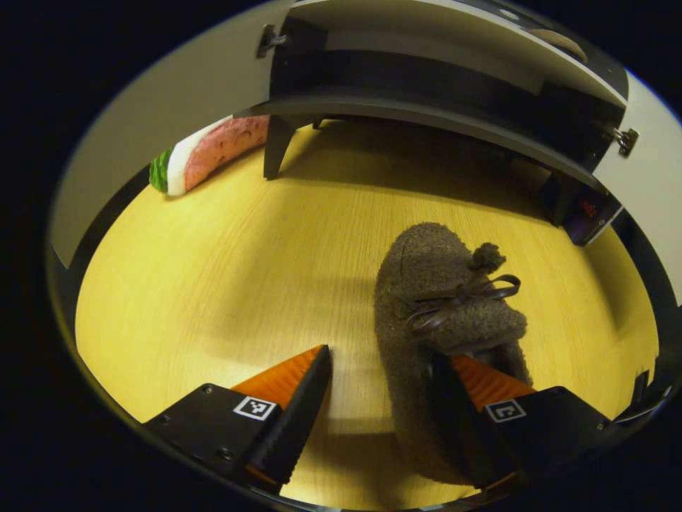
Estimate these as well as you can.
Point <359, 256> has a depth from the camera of 21 cm.
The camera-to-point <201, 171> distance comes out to 27 cm.
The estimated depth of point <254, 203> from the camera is 26 cm.
